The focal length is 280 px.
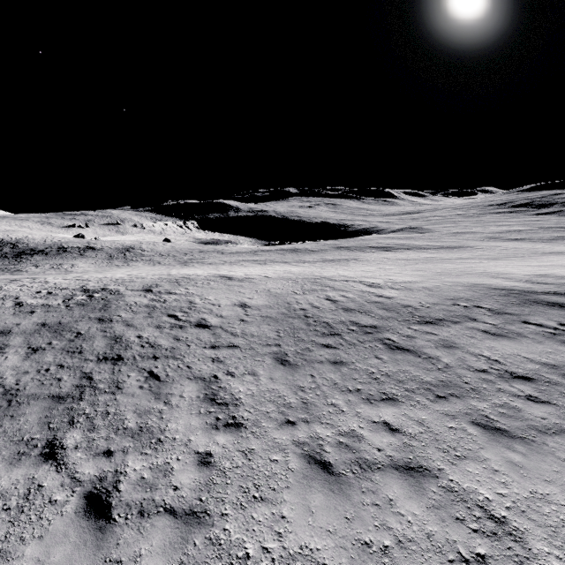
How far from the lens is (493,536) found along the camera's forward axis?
4.31m

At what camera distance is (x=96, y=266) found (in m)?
48.8

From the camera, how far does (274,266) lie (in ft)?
120

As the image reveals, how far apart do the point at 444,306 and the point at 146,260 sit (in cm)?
5124

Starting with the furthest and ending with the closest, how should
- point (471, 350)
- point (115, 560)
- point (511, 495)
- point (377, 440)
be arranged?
point (471, 350) → point (377, 440) → point (511, 495) → point (115, 560)

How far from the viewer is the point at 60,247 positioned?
219ft

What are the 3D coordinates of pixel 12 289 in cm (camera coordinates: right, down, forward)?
(-1962, 48, 2055)

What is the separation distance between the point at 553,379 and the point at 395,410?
4946 mm

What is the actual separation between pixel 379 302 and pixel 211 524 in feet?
41.1

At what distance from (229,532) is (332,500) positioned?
1783 mm

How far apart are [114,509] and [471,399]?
8.35 meters

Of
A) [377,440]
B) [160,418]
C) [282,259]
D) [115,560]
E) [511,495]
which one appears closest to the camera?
[115,560]

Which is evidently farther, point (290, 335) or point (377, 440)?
point (290, 335)

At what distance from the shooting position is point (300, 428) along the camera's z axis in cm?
670

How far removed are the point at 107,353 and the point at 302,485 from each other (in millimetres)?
8844

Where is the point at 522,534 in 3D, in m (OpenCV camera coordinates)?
(3.66, 3.85, 4.31)

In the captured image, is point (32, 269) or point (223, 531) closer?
point (223, 531)

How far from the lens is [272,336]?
11.5m

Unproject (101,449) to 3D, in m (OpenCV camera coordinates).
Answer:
(-4.06, 3.76, 6.36)

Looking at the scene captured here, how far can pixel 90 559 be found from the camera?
14.0 ft

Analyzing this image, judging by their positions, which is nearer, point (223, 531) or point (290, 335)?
point (223, 531)

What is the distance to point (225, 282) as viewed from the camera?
70.8 ft

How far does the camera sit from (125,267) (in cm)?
4584
